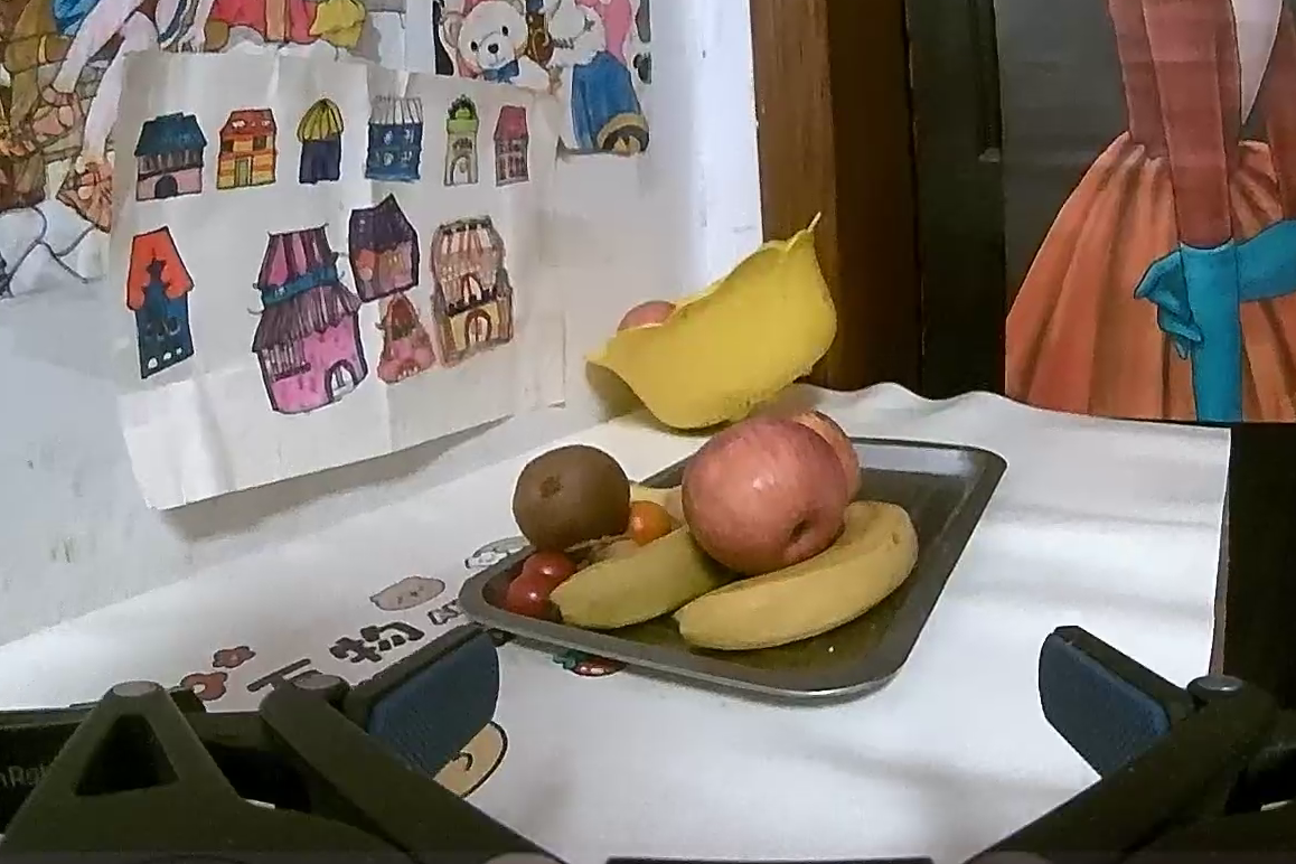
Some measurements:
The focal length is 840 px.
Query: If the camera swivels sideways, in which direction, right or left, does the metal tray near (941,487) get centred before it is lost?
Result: Right.
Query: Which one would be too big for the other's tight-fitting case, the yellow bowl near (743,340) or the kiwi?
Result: The yellow bowl.
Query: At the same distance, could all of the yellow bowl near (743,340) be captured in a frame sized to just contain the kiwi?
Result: No.
